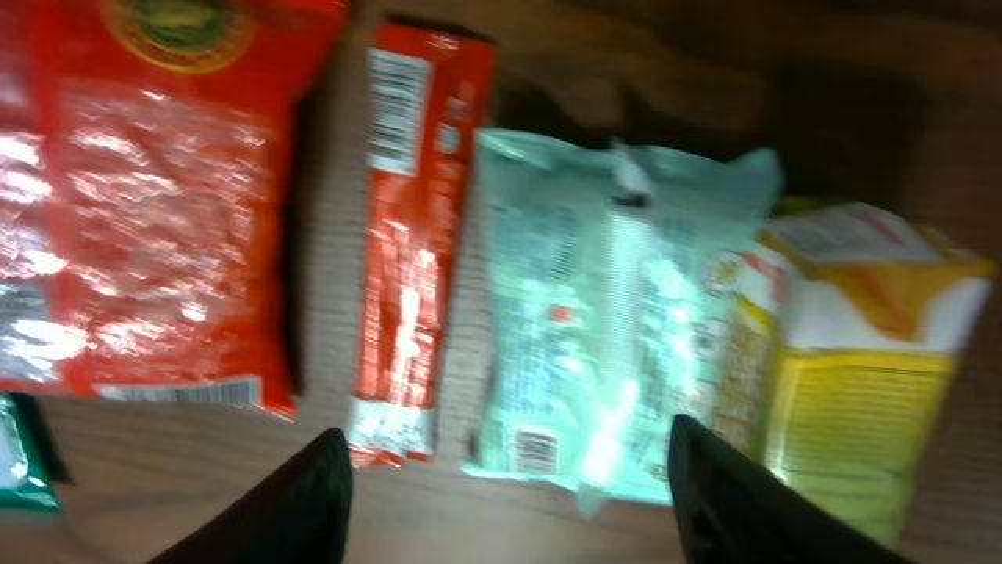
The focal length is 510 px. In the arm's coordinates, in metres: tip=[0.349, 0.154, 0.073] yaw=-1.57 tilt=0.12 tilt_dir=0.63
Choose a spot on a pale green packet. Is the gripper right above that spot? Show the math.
Pale green packet: at (569, 386)
Going straight down, the gripper lands at: (510, 333)
Gap right in the picture ≈ 0.018 m
Gap up in the picture ≈ -0.016 m
Picture right, in the arm's axes = (cos(yaw), sin(yaw)) = (cos(-1.57), sin(-1.57)) = (0.001, -1.000)
Picture up, in the arm's axes = (-sin(yaw), cos(yaw)) = (1.000, 0.001)
Move = gap right * picture right + gap up * picture up = 0.018 * (0.001, -1.000) + (-0.016) * (1.000, 0.001) = (-0.016, -0.018) m
Target = tip + move = (0.349, 0.154) + (-0.016, -0.018) = (0.333, 0.136) m
Distance to move = sqrt((-0.016)^2 + (-0.018)^2) = 0.024 m
Lined up (within 0.02 m)? 0.024 >= 0.02, so no
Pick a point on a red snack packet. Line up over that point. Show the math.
Red snack packet: at (429, 65)
Going straight down, the gripper lands at: (510, 333)
Gap right in the picture ≈ -0.025 m
Gap up in the picture ≈ 0.074 m
Picture right, in the arm's axes = (cos(yaw), sin(yaw)) = (cos(-1.57), sin(-1.57)) = (0.001, -1.000)
Picture up, in the arm's axes = (-sin(yaw), cos(yaw)) = (1.000, 0.001)
Move = gap right * picture right + gap up * picture up = -0.025 * (0.001, -1.000) + 0.074 * (1.000, 0.001) = (0.074, 0.025) m
Target = tip + move = (0.349, 0.154) + (0.074, 0.025) = (0.423, 0.179) m
Distance to move = sqrt(0.074^2 + 0.025^2) = 0.078 m
Lined up to begin with (within 0.02 m)? 0.078 >= 0.02, so no
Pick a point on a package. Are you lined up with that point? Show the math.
Package: at (861, 289)
Going straight down, the gripper lands at: (510, 333)
Gap right in the picture ≈ 0.077 m
Gap up in the picture ≈ 0.027 m
Picture right, in the arm's axes = (cos(yaw), sin(yaw)) = (cos(-1.57), sin(-1.57)) = (0.001, -1.000)
Picture up, in the arm's axes = (-sin(yaw), cos(yaw)) = (1.000, 0.001)
Move = gap right * picture right + gap up * picture up = 0.077 * (0.001, -1.000) + 0.027 * (1.000, 0.001) = (0.027, -0.077) m
Target = tip + move = (0.349, 0.154) + (0.027, -0.077) = (0.376, 0.077) m
Distance to move = sqrt(0.027^2 + (-0.077)^2) = 0.082 m
Lined up (within 0.02 m)? 0.082 >= 0.02, so no
